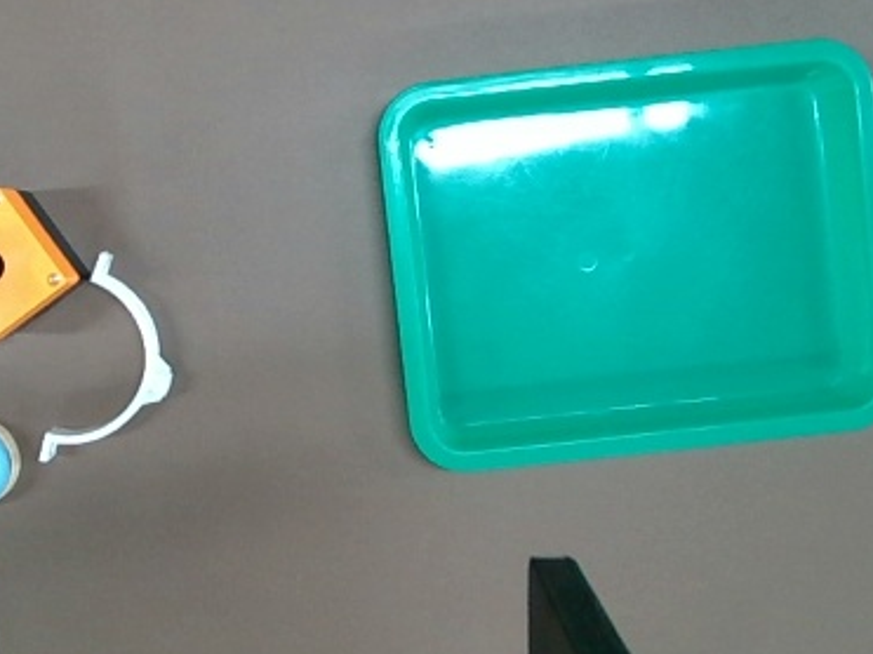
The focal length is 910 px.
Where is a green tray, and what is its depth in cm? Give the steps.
Location: (398, 269)
Endpoints: (620, 62), (663, 450)
Span in the image = sqrt((663 - 620)^2 + (450 - 62)^2) = 390 px
Real span: about 26.3 cm
Depth = focal length * real span / span in the image = 910 * 26.3 / 390 = 61.4 cm
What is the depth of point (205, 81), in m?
0.64
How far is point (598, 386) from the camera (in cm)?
63.8
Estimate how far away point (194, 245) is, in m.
0.64
